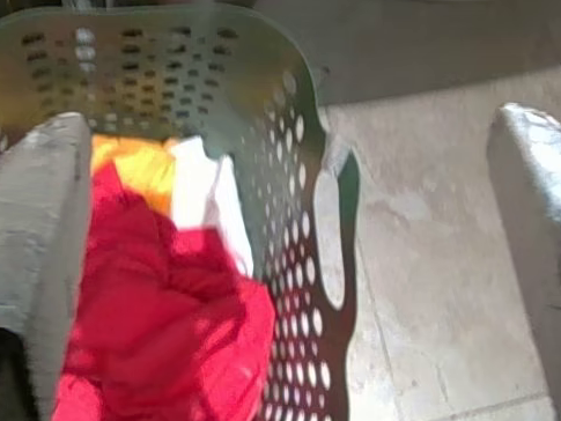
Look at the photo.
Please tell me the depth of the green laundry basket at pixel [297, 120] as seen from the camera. 0.632 metres.
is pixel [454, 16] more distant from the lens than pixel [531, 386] No.
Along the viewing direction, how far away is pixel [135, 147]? 0.798 metres.
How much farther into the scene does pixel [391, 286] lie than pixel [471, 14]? 0.169 metres.
